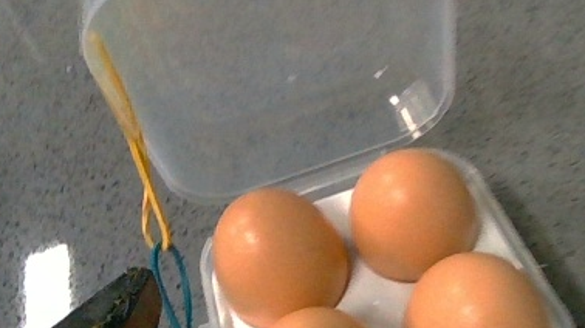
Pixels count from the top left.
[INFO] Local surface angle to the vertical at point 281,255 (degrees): 55
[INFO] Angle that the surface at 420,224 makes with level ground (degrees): 44
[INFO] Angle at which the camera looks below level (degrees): 45
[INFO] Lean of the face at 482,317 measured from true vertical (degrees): 66
